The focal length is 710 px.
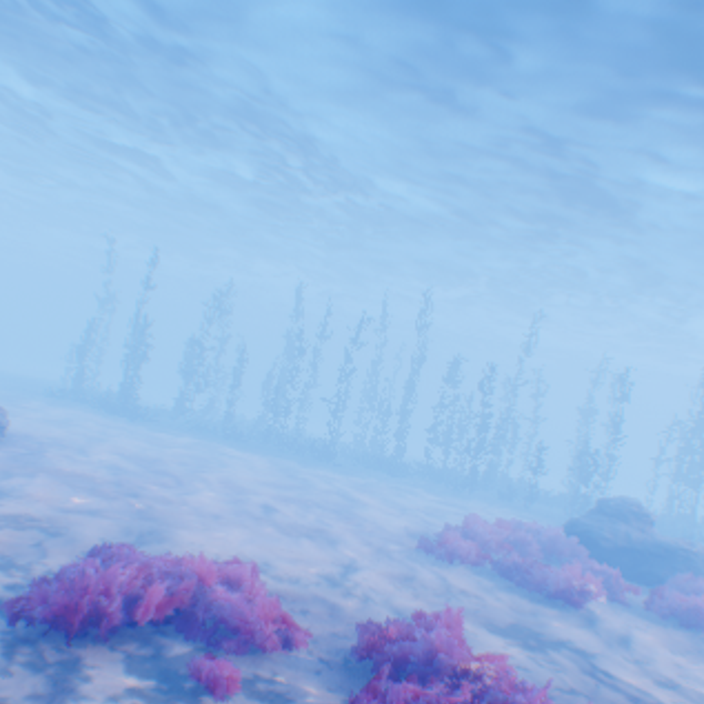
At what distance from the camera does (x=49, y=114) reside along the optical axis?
34.4 meters

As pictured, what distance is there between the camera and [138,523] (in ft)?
37.5

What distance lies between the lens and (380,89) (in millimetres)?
23986

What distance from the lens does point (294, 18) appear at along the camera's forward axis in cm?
2091

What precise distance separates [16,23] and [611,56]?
19257mm

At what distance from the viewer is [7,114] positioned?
35.9m

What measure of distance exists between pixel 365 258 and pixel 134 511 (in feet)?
129

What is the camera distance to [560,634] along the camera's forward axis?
392 inches

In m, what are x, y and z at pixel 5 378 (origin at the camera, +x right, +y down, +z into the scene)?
(-18.93, 1.70, 39.23)

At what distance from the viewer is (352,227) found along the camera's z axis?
42543 mm

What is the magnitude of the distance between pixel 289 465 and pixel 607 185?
1583 cm

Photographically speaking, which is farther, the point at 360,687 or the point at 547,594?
the point at 547,594

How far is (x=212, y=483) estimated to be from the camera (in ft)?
57.0

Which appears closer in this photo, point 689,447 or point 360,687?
point 360,687

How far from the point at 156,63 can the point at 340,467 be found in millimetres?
16249

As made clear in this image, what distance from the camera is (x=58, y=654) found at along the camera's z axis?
588 cm

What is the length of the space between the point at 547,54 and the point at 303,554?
588 inches

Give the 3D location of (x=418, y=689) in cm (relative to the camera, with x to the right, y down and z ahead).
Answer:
(54, 273, 542)

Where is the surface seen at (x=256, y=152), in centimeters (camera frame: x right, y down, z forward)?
(-423, -864, 3297)

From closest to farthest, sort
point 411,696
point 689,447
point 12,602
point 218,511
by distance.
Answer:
point 411,696 < point 12,602 < point 218,511 < point 689,447

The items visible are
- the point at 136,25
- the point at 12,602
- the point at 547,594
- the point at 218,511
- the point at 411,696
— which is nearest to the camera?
the point at 411,696

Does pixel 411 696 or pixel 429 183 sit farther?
pixel 429 183

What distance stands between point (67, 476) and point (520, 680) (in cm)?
1115
